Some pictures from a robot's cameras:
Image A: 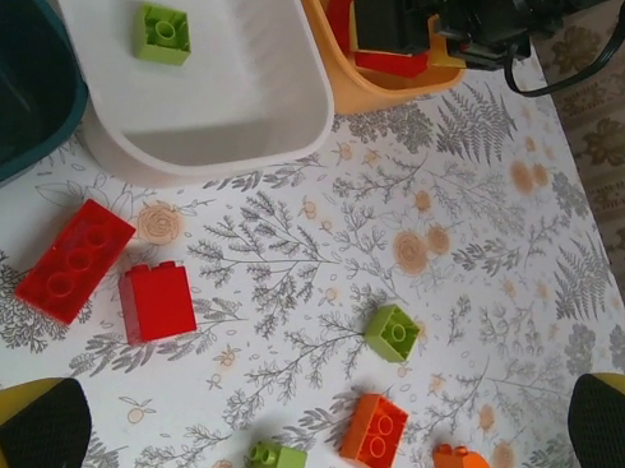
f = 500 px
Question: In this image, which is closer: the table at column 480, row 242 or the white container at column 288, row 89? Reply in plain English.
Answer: Comparing the table at column 480, row 242 with the white container at column 288, row 89, the nearer to the camera is the white container.

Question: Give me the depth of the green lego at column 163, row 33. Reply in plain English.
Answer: In this image, the depth of the green lego at column 163, row 33 is roughly 333 mm.

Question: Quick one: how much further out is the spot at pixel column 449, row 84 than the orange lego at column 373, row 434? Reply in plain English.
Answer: Depth-wise, the spot at pixel column 449, row 84 exceeds the orange lego at column 373, row 434 by 72 mm.

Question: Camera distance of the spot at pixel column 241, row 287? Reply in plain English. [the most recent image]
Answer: Along the camera's viewing axis, the spot at pixel column 241, row 287 is 344 mm out.

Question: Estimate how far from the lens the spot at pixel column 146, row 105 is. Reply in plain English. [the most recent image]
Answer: Seen from the camera, the spot at pixel column 146, row 105 lies at a depth of 330 mm.

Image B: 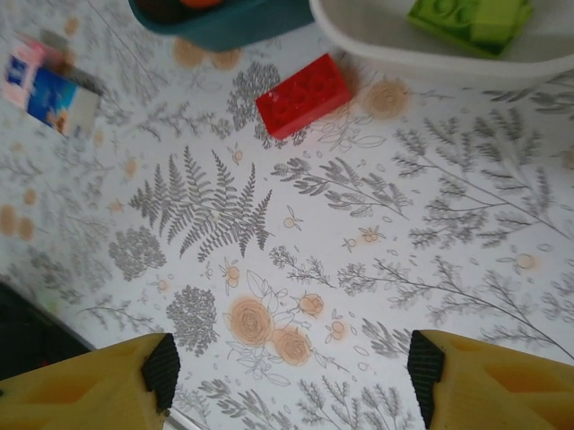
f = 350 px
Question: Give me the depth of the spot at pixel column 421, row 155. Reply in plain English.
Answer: The spot at pixel column 421, row 155 lies at roughly 238 mm from the camera.

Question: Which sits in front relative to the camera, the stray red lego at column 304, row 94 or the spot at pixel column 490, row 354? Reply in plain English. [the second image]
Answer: Of the two, the stray red lego at column 304, row 94 and the spot at pixel column 490, row 354, the one nearest the camera is the spot at pixel column 490, row 354.

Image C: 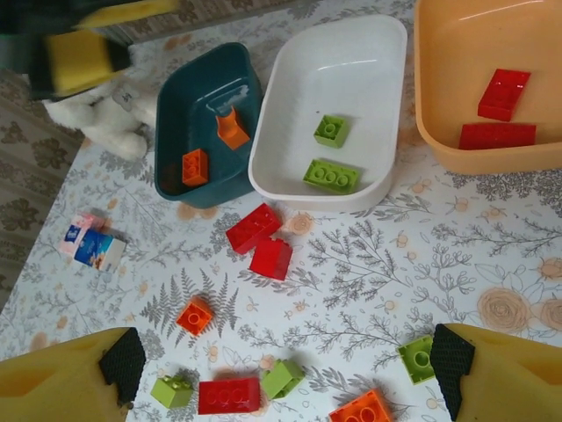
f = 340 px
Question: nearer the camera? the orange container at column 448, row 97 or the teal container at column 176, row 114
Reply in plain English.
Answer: Between the orange container at column 448, row 97 and the teal container at column 176, row 114, the one closer to the camera is the orange container.

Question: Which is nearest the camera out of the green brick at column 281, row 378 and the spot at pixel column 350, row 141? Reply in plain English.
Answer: Of the green brick at column 281, row 378 and the spot at pixel column 350, row 141, nearest the camera position is the green brick at column 281, row 378.

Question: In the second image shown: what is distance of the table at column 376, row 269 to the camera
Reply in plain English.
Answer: The camera is separated from the table at column 376, row 269 by 250 mm.

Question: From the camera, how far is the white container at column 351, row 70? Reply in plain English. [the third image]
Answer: The white container at column 351, row 70 has a depth from the camera of 466 mm.

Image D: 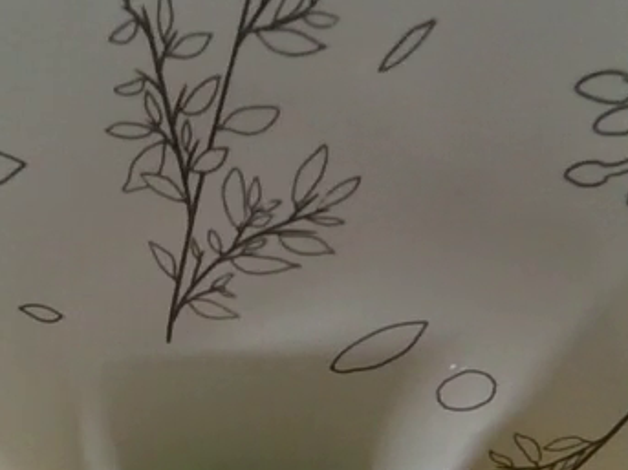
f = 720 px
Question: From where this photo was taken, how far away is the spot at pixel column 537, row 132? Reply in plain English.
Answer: Along the camera's viewing axis, the spot at pixel column 537, row 132 is 65 mm out.

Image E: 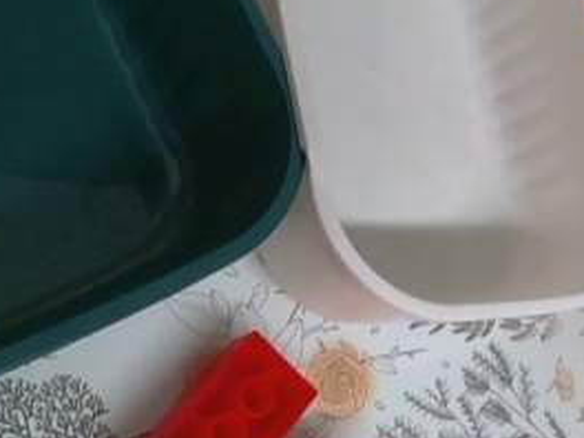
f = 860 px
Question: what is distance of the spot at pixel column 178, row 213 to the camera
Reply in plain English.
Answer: Seen from the camera, the spot at pixel column 178, row 213 lies at a depth of 314 mm.

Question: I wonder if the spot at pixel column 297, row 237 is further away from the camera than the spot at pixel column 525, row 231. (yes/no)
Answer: no

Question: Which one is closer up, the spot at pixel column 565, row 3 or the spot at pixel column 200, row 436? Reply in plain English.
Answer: Between the spot at pixel column 565, row 3 and the spot at pixel column 200, row 436, the one that comes first in depth is the spot at pixel column 200, row 436.

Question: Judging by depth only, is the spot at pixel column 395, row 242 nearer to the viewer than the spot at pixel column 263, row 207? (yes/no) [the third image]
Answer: yes

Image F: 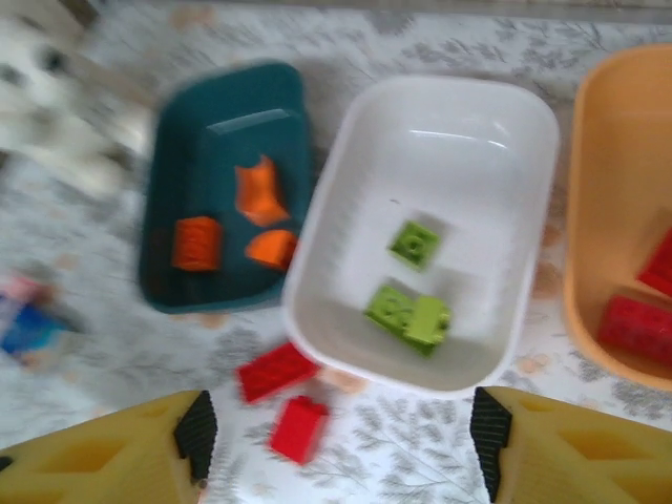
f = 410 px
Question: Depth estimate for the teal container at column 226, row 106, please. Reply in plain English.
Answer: The teal container at column 226, row 106 has a depth from the camera of 441 mm.

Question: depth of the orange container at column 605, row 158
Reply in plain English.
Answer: The orange container at column 605, row 158 lies at roughly 338 mm from the camera.

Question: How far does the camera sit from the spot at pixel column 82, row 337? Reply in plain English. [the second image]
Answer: The spot at pixel column 82, row 337 is at a depth of 376 mm.

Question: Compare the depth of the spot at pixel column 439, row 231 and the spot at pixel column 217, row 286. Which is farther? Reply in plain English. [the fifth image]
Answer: Looking at the spot at pixel column 439, row 231 and the spot at pixel column 217, row 286, the one further back is the spot at pixel column 439, row 231.

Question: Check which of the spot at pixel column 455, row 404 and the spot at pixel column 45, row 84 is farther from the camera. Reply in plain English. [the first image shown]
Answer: Ranking the spot at pixel column 455, row 404 and the spot at pixel column 45, row 84 by depth, the farther comes out as the spot at pixel column 455, row 404.

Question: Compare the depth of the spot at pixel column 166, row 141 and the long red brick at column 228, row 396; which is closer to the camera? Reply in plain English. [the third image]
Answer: Comparing the spot at pixel column 166, row 141 with the long red brick at column 228, row 396, the nearer to the camera is the long red brick at column 228, row 396.

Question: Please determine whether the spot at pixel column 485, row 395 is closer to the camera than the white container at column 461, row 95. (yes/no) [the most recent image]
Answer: yes

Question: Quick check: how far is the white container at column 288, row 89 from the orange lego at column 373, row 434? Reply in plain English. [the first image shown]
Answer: distance from the white container at column 288, row 89 to the orange lego at column 373, row 434 is roughly 254 mm

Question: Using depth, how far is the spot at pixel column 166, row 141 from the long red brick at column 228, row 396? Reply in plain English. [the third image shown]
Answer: The distance separating the spot at pixel column 166, row 141 and the long red brick at column 228, row 396 is roughly 352 mm.

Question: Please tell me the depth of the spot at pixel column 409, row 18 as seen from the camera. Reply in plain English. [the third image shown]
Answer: The spot at pixel column 409, row 18 sits 467 mm from the camera.

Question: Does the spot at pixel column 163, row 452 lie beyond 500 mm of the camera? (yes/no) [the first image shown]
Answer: no

